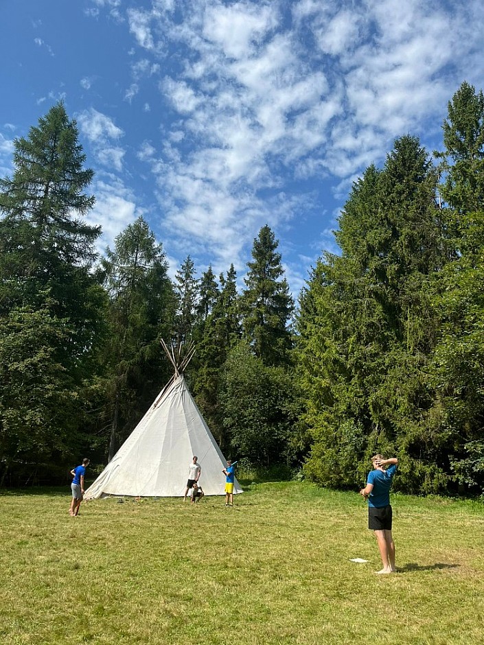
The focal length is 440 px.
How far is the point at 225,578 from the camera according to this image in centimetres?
554

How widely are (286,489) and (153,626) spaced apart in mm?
15354

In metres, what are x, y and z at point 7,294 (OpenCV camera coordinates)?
(-10.46, -1.24, 19.52)

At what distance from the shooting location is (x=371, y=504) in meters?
6.07

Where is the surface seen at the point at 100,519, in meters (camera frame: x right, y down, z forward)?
(-3.22, 4.49, 9.95)

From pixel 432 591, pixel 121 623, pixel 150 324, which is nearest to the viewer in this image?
pixel 121 623

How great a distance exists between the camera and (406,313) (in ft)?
55.7

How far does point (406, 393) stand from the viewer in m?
15.4

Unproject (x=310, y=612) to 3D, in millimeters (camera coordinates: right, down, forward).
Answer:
(694, 2933, 4418)

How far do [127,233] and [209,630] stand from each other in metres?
29.1

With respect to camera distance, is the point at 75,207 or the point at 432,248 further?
the point at 75,207

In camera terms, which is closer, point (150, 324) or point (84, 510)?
point (84, 510)

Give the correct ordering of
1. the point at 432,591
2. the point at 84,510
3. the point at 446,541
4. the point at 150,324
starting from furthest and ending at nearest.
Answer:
1. the point at 150,324
2. the point at 84,510
3. the point at 446,541
4. the point at 432,591

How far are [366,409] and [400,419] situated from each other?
185 cm

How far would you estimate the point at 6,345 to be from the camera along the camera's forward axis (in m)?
16.5

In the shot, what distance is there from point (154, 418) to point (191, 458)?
82.1 inches

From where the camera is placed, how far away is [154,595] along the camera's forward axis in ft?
15.8

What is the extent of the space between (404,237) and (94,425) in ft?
76.3

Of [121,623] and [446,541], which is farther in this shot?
[446,541]

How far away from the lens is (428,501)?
1429cm

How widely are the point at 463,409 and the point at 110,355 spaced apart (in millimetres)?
21232

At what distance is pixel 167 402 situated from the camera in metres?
16.8

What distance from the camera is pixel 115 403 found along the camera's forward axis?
27.9 m
